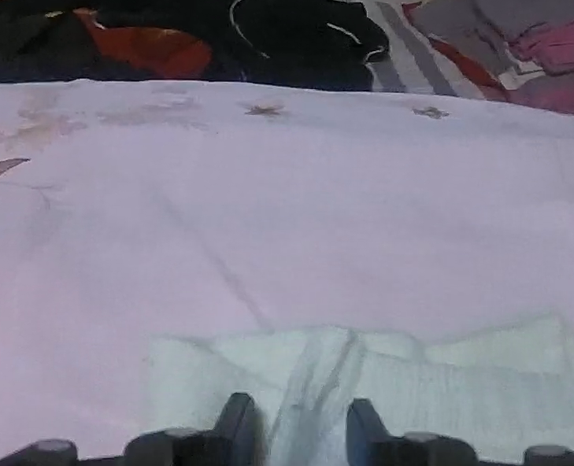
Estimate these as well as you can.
Okay, the pink floral bedspread at (316,210) versus the white ribbed garment at (513,391): which one's closer to the camera? the white ribbed garment
How far would I have to move to get from the white ribbed garment at (513,391) to the pink floral bedspread at (316,210) in a straight line? Use m. around 0.119 meters
Find the depth of the spot at pixel (59,379). Use m. around 0.178 meters
How far from the spot at pixel (264,47) is the spot at pixel (59,379)? Use m. around 0.947 meters
Give me the range from the camera to the spot at pixel (401,117). Use m. around 0.352 meters
